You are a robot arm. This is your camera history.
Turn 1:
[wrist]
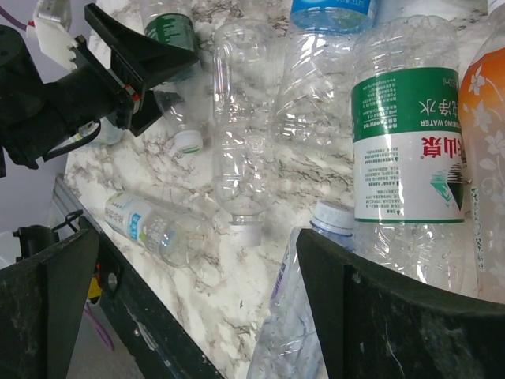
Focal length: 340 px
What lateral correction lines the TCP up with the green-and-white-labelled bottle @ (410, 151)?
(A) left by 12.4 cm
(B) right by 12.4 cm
(B) right by 12.4 cm
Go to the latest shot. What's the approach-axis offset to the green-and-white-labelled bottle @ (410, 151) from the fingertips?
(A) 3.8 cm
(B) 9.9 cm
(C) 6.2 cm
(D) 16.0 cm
(C) 6.2 cm
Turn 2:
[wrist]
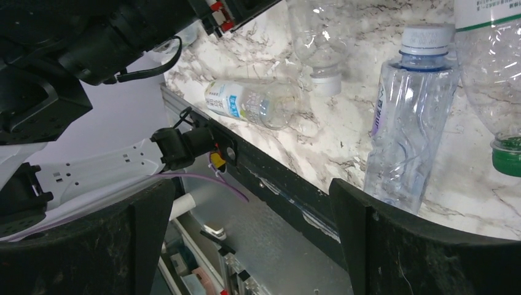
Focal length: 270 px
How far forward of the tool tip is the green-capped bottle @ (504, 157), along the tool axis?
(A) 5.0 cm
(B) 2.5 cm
(B) 2.5 cm
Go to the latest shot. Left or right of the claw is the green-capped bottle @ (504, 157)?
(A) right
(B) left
(A) right
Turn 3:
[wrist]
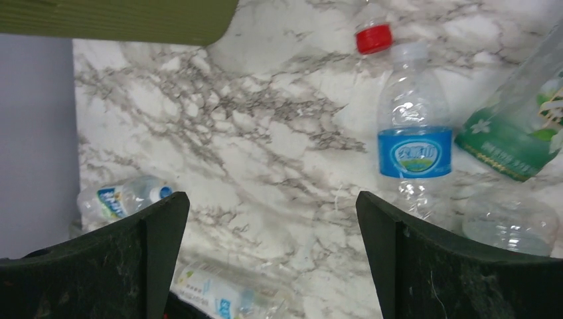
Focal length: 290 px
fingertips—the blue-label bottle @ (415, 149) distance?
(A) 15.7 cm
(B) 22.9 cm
(A) 15.7 cm
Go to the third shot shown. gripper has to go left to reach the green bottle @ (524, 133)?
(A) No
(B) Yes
(A) No
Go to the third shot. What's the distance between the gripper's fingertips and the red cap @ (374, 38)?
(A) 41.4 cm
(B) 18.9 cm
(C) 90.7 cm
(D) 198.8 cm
(B) 18.9 cm
